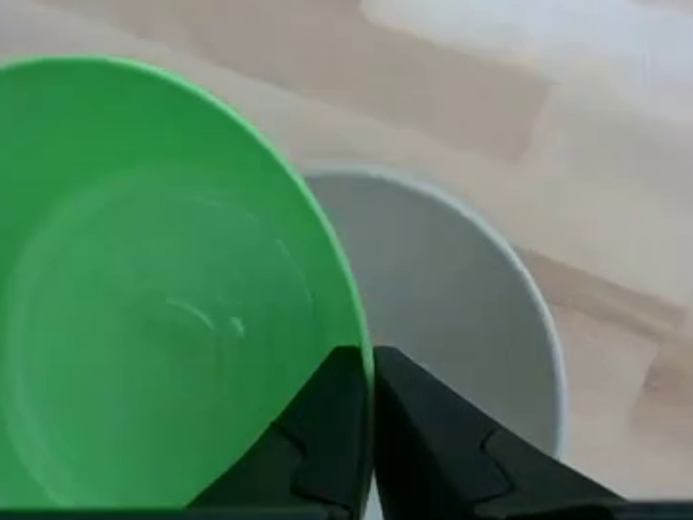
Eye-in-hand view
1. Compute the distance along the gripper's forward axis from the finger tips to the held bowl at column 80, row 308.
4 centimetres
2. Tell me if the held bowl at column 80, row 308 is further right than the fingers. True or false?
false
